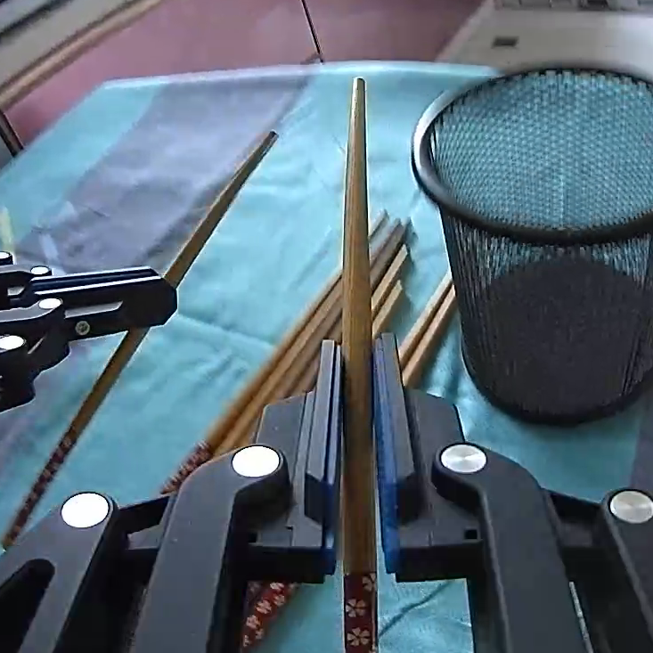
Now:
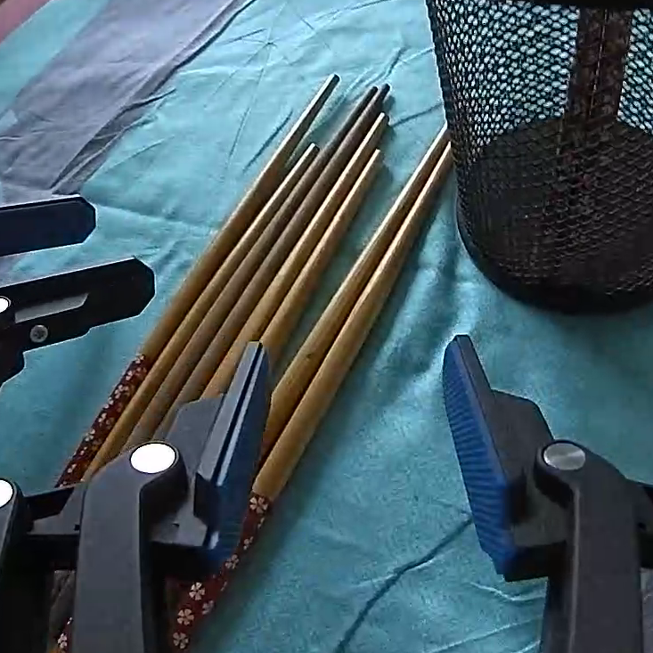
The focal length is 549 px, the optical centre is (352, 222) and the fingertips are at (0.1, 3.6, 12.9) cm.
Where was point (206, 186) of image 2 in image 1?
[257, 302]
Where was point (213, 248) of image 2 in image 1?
[265, 360]
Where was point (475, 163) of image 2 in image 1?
[473, 303]
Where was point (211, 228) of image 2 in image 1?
[263, 341]
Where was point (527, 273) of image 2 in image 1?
[510, 392]
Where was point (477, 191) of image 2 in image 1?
[474, 326]
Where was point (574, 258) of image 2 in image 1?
[543, 384]
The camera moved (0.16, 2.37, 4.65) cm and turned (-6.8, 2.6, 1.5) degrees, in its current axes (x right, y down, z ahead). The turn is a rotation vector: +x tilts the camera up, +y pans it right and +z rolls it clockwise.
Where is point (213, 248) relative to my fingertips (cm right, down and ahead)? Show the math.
Match in image 1: (265, 360)
Lens distortion: too large to triangulate
Estimated depth ≈ 18.2 cm
Right of the camera = (x - centre x) * depth / focal length = (213 - 352) * 18.2 / 549 = -4.6 cm
Down from the camera = (y - centre y) * depth / focal length = (248 - 222) * 18.2 / 549 = 0.9 cm
From the fingertips = (right, down, depth) - fingertips = (-4.6, 0.9, 18.2) - (0.1, 3.6, 12.9) = (-4.7, -2.7, 5.3) cm
Would the fingertips close on that exact spot? no
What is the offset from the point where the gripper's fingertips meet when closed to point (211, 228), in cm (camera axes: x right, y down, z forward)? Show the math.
Match in image 1: (263, 341)
Lens distortion: too large to triangulate
Estimated depth ≈ 19.6 cm
Right of the camera = (x - centre x) * depth / focal length = (211 - 352) * 19.6 / 549 = -5.0 cm
Down from the camera = (y - centre y) * depth / focal length = (228 - 222) * 19.6 / 549 = 0.2 cm
From the fingertips = (right, down, depth) - fingertips = (-5.0, 0.2, 19.6) - (0.1, 3.6, 12.9) = (-5.1, -3.4, 6.7) cm
Would the fingertips close on that exact spot? no
